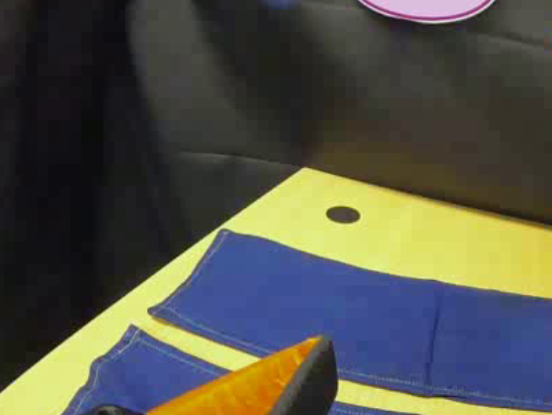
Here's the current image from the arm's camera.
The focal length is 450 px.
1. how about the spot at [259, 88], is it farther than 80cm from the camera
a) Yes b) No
b
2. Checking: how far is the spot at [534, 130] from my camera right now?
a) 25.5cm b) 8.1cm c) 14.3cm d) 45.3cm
d
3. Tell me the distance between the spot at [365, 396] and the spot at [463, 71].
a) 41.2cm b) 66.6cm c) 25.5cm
a
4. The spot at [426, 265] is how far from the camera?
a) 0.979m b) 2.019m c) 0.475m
c
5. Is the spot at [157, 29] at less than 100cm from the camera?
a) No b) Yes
b
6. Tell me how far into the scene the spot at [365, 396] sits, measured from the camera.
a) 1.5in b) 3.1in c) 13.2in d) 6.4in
c
